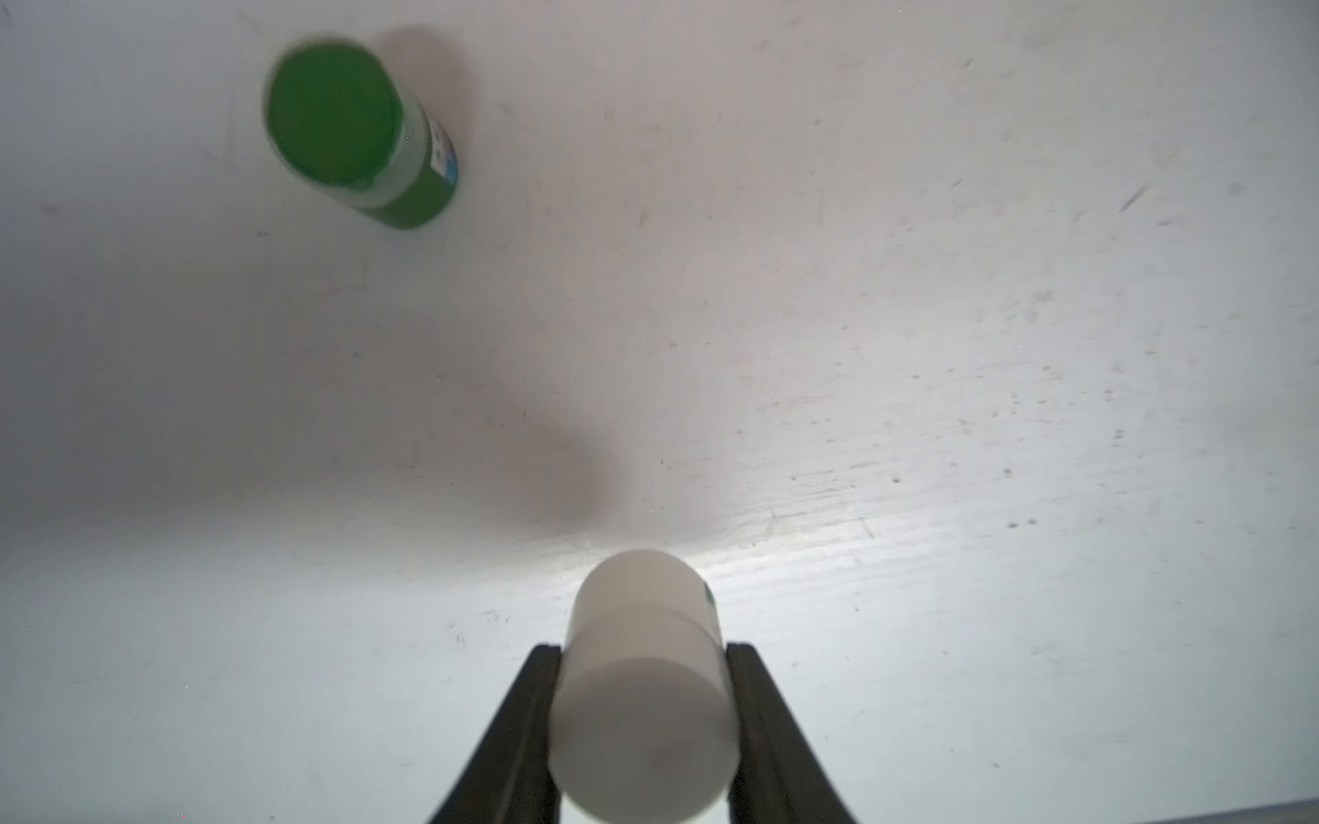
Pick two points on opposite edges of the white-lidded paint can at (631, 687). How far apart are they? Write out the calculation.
Real size ≈ 2.7 cm
Edges: (558, 687), (730, 687)
Size in pixels = 730 - 558 = 172 px
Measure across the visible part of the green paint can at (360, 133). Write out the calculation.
Real size ≈ 3.0 cm
Edges: (309, 183), (406, 90)
Size in pixels = √((406 - 309)² + (183 - 90)²) = 134 px
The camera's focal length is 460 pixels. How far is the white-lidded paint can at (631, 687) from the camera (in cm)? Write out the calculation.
Depth = focal length · real size / size in pixels = 460 · 2.7 / 172 = 7.2 cm
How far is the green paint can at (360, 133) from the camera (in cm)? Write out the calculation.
Depth = focal length · real size / size in pixels = 460 · 3.0 / 134 = 10.3 cm
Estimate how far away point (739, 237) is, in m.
0.142
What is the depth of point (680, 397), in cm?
14.7
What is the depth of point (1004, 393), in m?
0.148
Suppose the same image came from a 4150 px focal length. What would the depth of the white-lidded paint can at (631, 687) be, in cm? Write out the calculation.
Depth = focal length · real size / size in pixels = 4150 · 2.7 / 172 = 65.1 cm
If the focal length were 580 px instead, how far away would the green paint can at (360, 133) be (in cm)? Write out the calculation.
Depth = focal length · real size / size in pixels = 580 · 3.0 / 134 = 13.0 cm
